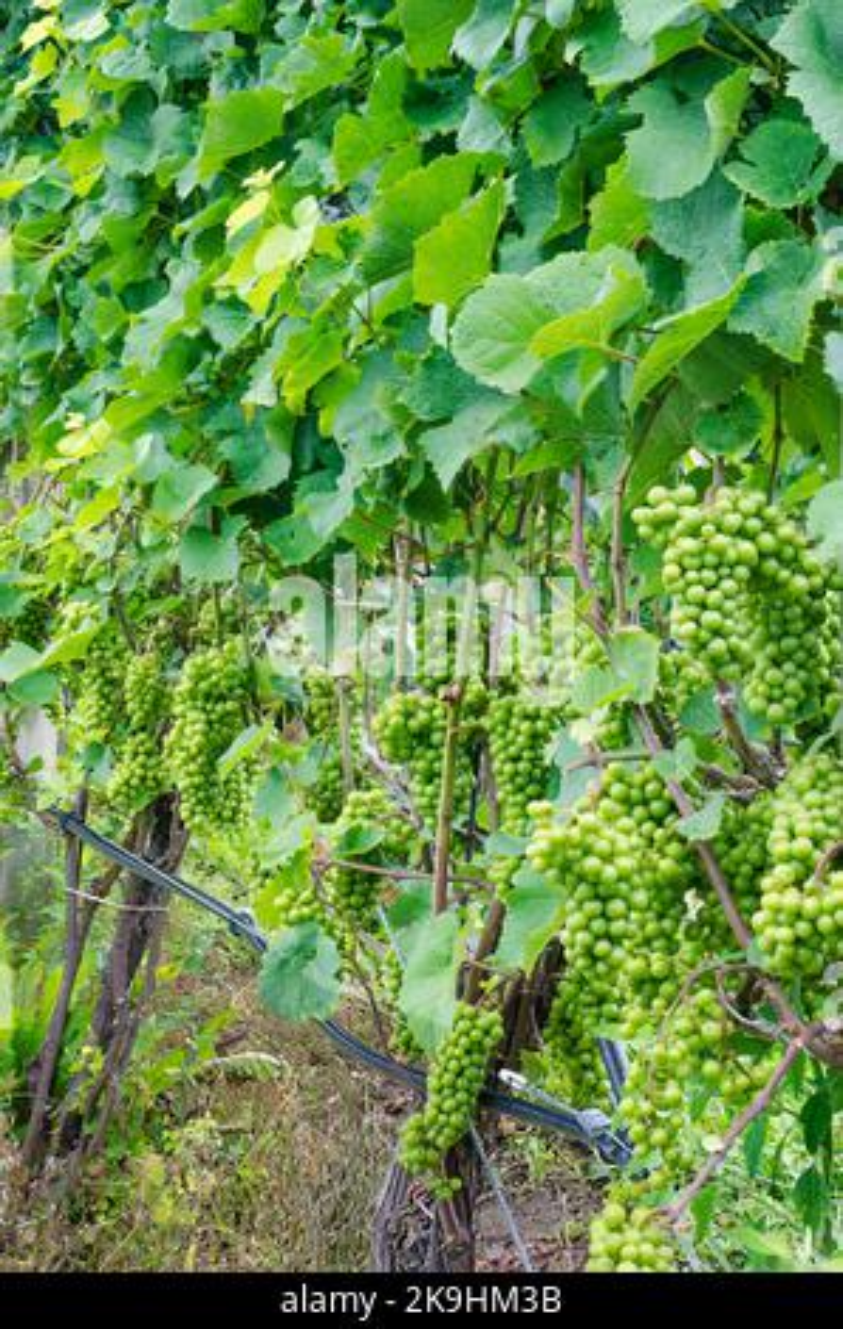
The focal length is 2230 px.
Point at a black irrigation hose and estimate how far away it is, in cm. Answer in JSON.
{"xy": [346, 1041], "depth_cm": 222.9}
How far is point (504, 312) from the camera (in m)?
1.51
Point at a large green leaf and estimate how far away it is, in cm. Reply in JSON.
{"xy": [459, 250], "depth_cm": 164.1}
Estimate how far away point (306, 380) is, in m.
1.99
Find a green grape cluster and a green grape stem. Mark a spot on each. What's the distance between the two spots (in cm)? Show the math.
Green grape cluster: at (623, 897), depth: about 143.7 cm
Green grape stem: at (739, 1129), depth: about 136.4 cm
Offset in the image plane: about 14.9 cm
Depth offset = 143.7 - 136.4 = 7.3 cm
Straight-line distance = sqrt(offset in the image plane^2 + depth offset^2) = sqrt(14.9^2 + 7.3^2) = 16.6 cm
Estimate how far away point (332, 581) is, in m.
2.33
